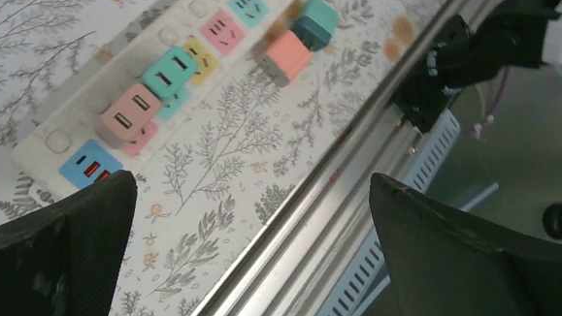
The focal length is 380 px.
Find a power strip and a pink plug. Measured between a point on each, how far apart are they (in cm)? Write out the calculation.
Power strip: pixel (228, 10), depth ~ 36.1 cm
Pink plug: pixel (286, 55), depth ~ 38.6 cm
Gap in the image plane ~ 6.9 cm
Depth gap = 38.6 - 36.1 = 2.5 cm
Total distance = sqrt(gap in the image plane**2 + depth gap**2) = sqrt(6.9**2 + 2.5**2) = 7.3 cm
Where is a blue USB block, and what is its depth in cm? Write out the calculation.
Location: (92, 164)
Edge pixels: (74, 184), (106, 152)
Apparent size = sqrt((106 - 74)**2 + (184 - 152)**2) = 45 px
Physical size ~ 3.3 cm
Depth = focal length * physical size / apparent size = 380 * 3.3 / 45 = 27.9 cm
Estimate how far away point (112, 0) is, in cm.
34.4
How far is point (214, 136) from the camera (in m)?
0.37
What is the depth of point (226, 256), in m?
0.35
